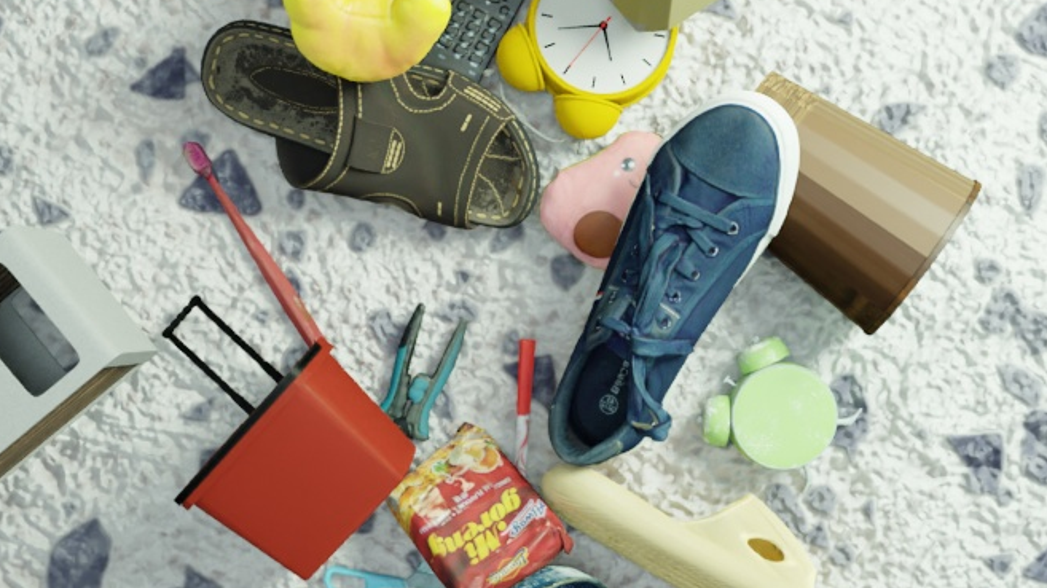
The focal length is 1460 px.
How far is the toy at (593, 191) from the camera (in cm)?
108.5
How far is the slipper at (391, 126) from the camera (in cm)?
106.4
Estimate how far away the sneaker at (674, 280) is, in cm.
100.6
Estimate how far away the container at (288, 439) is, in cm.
106.4
